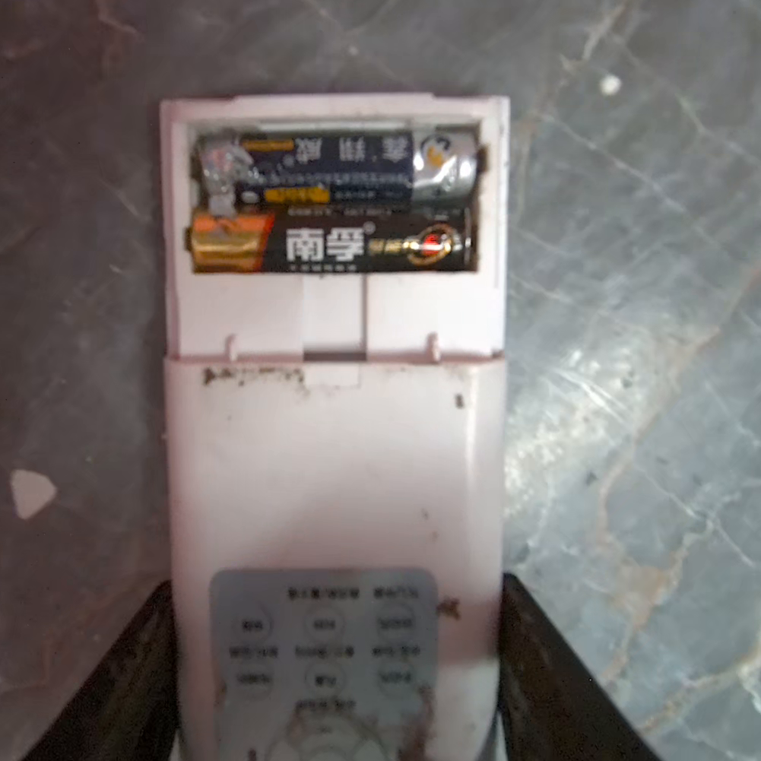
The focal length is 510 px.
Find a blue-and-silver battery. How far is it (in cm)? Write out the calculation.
Position in the image: (297, 167)
Endpoints: (201, 175), (478, 162)
Apparent span = √((478 − 201)² + (175 − 162)²) = 277 px
Actual span ≈ 4.3 cm
Distance from the camera = focal length × actual span / apparent span = 510 × 4.3 / 277 = 7.9 cm
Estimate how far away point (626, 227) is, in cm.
9.2
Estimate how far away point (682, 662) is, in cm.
9.9
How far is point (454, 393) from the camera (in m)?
0.077
